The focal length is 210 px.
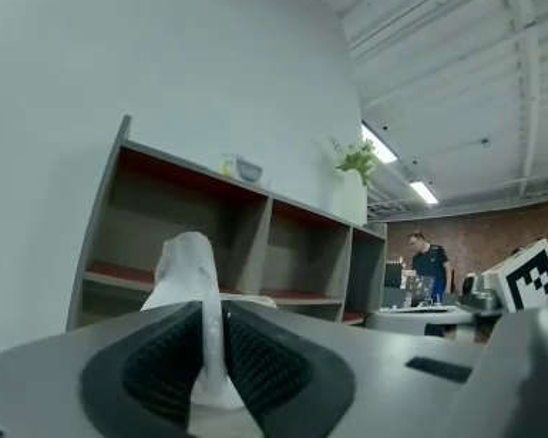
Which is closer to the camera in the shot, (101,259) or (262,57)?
(101,259)

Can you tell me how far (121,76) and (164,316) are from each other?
544mm

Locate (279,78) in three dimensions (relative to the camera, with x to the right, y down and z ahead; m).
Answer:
(0.045, -0.501, 0.700)

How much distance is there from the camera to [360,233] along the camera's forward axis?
0.728 metres

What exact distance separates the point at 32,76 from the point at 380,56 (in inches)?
88.43

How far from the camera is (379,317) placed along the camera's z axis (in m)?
0.212

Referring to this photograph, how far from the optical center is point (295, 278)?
66.2 centimetres

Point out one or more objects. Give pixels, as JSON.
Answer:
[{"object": "person", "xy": [424, 266]}, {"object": "tissue", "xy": [187, 269]}]

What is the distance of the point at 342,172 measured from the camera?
894mm

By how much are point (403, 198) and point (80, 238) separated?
552.9 cm

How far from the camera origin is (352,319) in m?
0.658

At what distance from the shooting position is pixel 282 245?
631mm

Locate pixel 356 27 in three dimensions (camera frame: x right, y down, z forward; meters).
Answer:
(0.737, -1.414, 1.326)

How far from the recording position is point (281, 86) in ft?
2.296

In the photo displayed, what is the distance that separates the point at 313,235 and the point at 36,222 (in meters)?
0.734

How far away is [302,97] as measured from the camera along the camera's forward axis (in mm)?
775

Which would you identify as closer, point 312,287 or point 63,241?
point 63,241

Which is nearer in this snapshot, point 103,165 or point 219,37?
point 103,165
